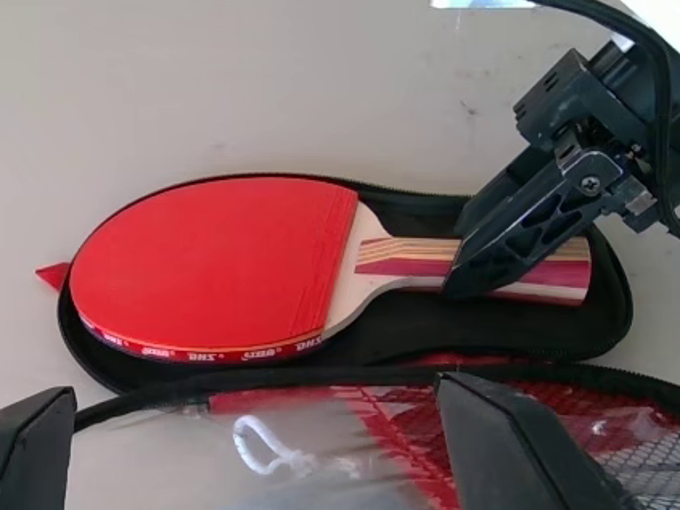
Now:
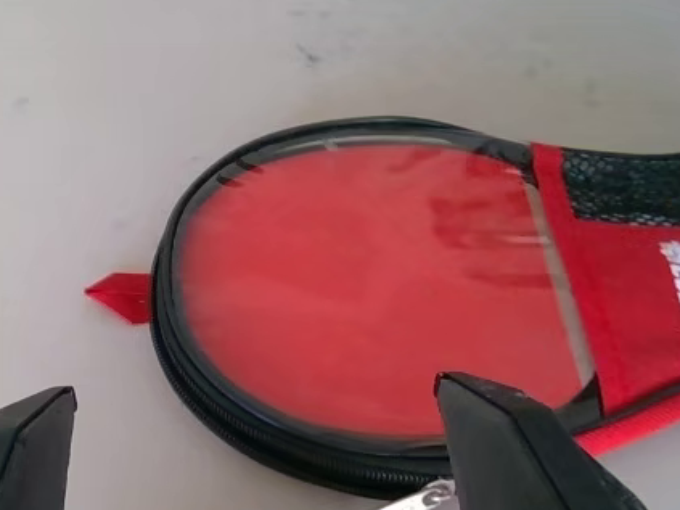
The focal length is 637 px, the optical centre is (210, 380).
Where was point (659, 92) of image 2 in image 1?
out of view
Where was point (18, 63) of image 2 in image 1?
[207, 125]
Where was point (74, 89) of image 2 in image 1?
[253, 149]
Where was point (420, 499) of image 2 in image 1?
out of view
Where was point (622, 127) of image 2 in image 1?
out of view
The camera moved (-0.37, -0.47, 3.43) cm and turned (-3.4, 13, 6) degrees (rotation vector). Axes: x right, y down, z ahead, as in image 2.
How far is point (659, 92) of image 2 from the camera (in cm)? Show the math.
Same point in image 1: out of view, so can't triangulate
Estimated depth ≈ 34.6 cm
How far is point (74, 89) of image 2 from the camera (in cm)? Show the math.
Same point in image 1: (253, 149)
Lens distortion: small
With the camera's turn undone = (253, 149) rotated by (3.4, -13, -6) degrees = (79, 106)
Disparity in y = 106 − 89 = 17 px
Pixels from centre = 106 − 380 = -274 px
Depth = (focal length × move down − pixels from centre × move ahead) / disparity = (637 × (-0.47) − (-274) × 3.43) / 17 = (-299.39 − (-939.82)) / 17 = 640.43 / 17 = 37.7 cm
